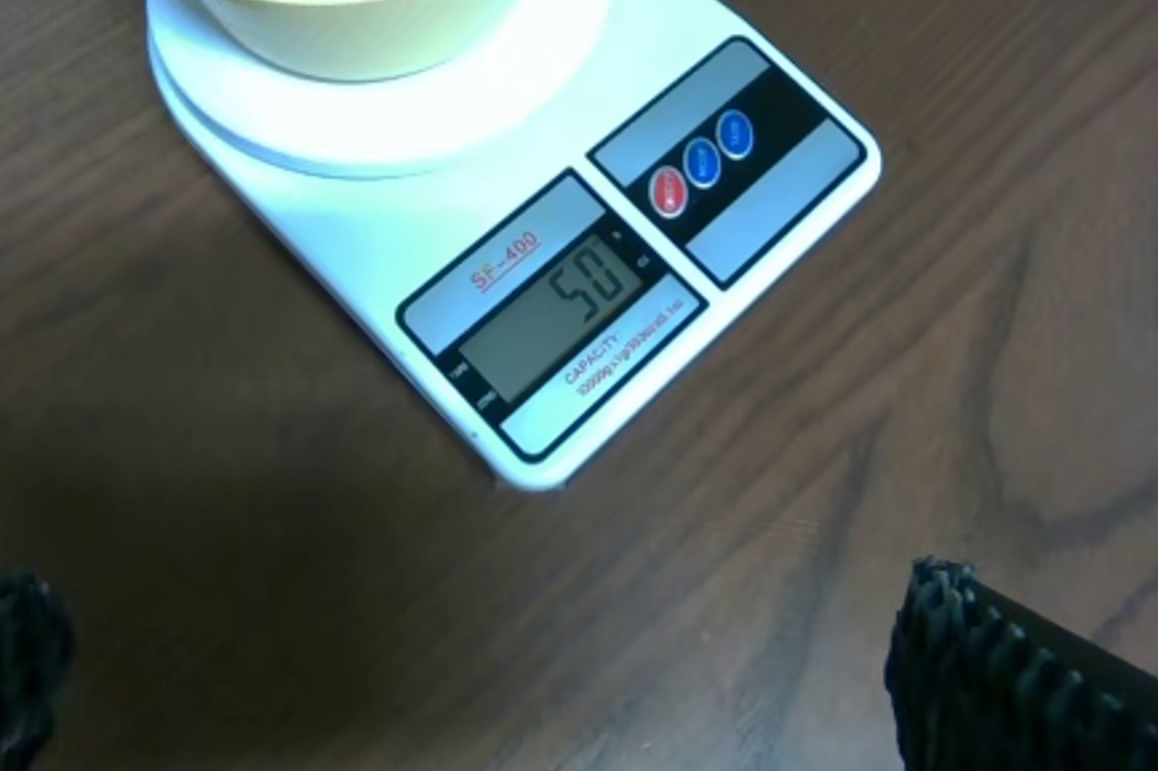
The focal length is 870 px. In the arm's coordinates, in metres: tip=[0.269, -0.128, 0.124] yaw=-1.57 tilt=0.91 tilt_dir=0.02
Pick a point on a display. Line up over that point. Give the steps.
Display: pixel (583, 289)
Where the gripper would land: (495, 690)
Gap right in the image ≈ 0.024 m
Gap up in the image ≈ 0.100 m
Image right, in the arm's axes = (cos(yaw), sin(yaw)) = (cos(-1.57), sin(-1.57)) = (0.001, -1.000)
Image up, in the arm's axes = (-sin(yaw), cos(yaw)) = (1.000, 0.001)
Move = gap right × image right + gap up × image up = 0.024 × (0.001, -1.000) + 0.100 × (1.000, 0.001) = (0.100, -0.024) m
Target = tip + move = (0.269, -0.128) + (0.100, -0.024) = (0.369, -0.152) m
Length of the move = √(0.100² + (-0.024)²) = 0.103 m
Lined up before the move (within 0.02 m)? 0.103 ≥ 0.02, so no
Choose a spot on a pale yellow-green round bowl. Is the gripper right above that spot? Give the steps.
Pale yellow-green round bowl: pixel (364, 36)
Where the gripper would land: (495, 690)
Gap right in the image ≈ -0.032 m
Gap up in the image ≈ 0.144 m
Image right, in the arm's axes = (cos(yaw), sin(yaw)) = (cos(-1.57), sin(-1.57)) = (0.001, -1.000)
Image up, in the arm's axes = (-sin(yaw), cos(yaw)) = (1.000, 0.001)
Move = gap right × image right + gap up × image up = -0.032 × (0.001, -1.000) + 0.144 × (1.000, 0.001) = (0.144, 0.032) m
Target = tip + move = (0.269, -0.128) + (0.144, 0.032) = (0.413, -0.096) m
Length of the move = √(0.144² + 0.032²) = 0.148 m
Lined up (within 0.02 m)? 0.148 ≥ 0.02, so no
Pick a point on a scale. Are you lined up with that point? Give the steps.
Scale: pixel (548, 201)
Where the gripper would land: (495, 690)
Gap right in the image ≈ 0.015 m
Gap up in the image ≈ 0.125 m
Image right, in the arm's axes = (cos(yaw), sin(yaw)) = (cos(-1.57), sin(-1.57)) = (0.001, -1.000)
Image up, in the arm's axes = (-sin(yaw), cos(yaw)) = (1.000, 0.001)
Move = gap right × image right + gap up × image up = 0.015 × (0.001, -1.000) + 0.125 × (1.000, 0.001) = (0.125, -0.015) m
Target = tip + move = (0.269, -0.128) + (0.125, -0.015) = (0.394, -0.143) m
Length of the move = √(0.125² + (-0.015)²) = 0.126 m
Lined up (within 0.02 m)? 0.126 ≥ 0.02, so no
